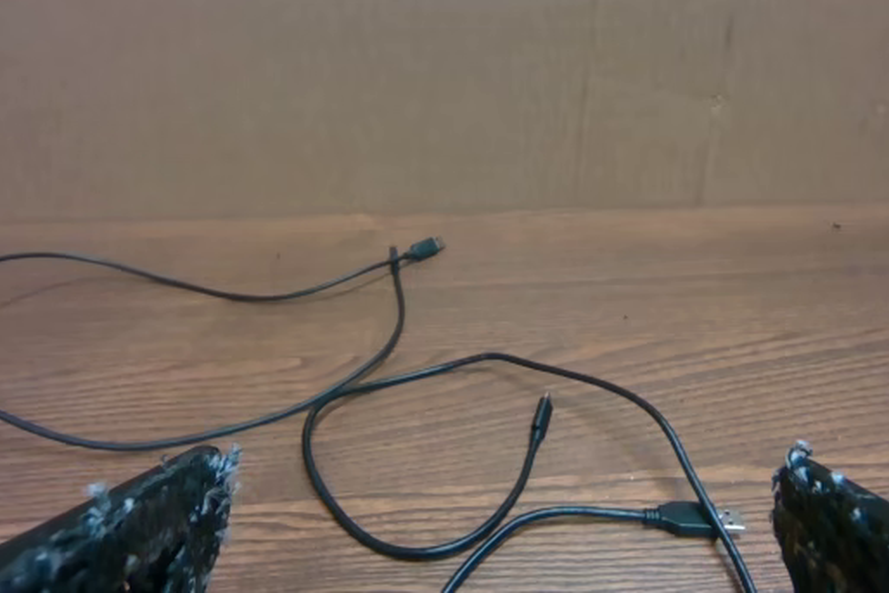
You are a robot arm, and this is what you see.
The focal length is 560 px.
lateral correction for the silvery plug near (699, 522): Right.
Wrist camera up/down from the gripper's centerline toward the silvery plug near (699, 522): Down.
the silvery plug near (699, 522) camera range: 27.6 cm.
